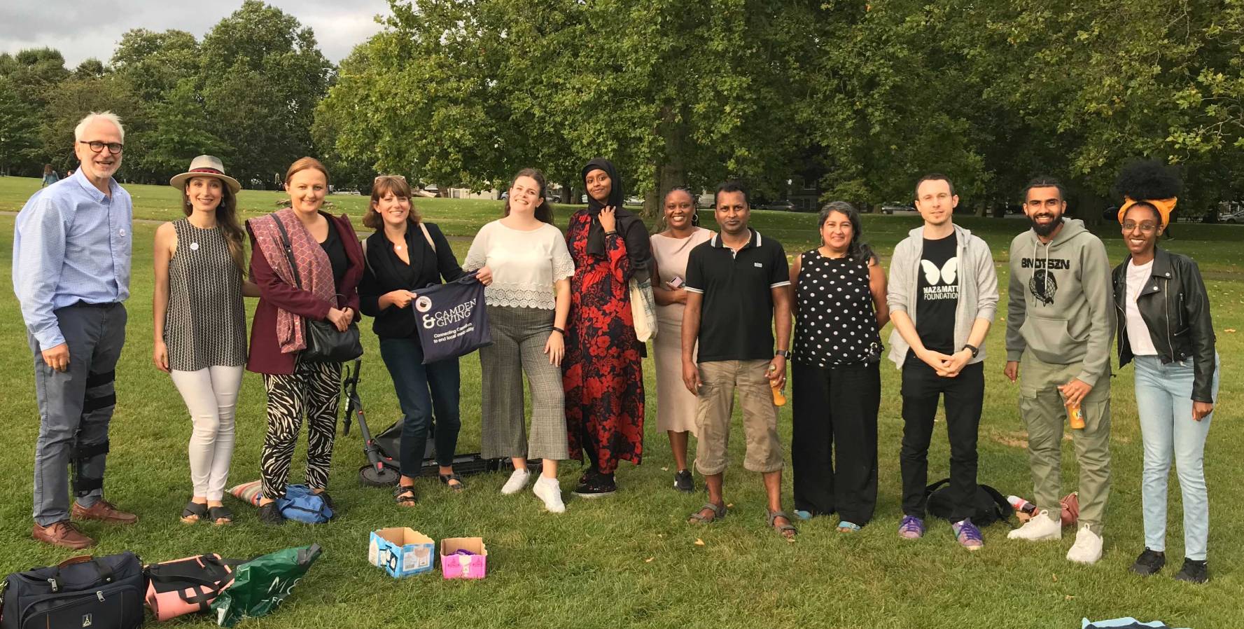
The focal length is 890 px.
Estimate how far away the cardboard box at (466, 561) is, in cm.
445.7
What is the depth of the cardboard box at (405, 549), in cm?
448.8
